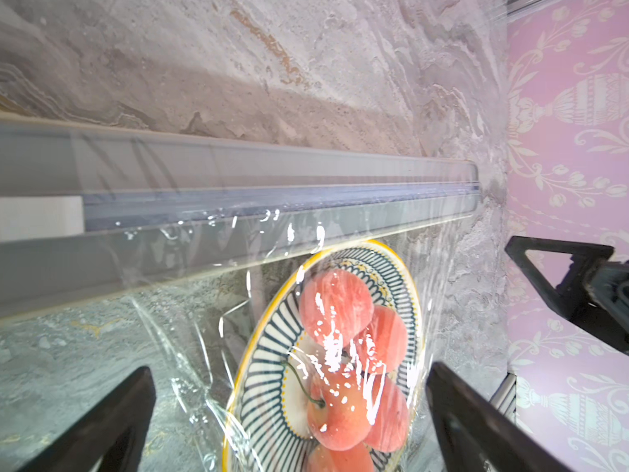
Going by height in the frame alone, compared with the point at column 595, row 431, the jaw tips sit higher.
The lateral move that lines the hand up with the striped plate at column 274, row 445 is 1.2 centimeters to the left.
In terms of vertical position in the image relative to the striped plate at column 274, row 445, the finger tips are further up.
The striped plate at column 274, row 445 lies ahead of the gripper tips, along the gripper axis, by 4.3 centimeters.
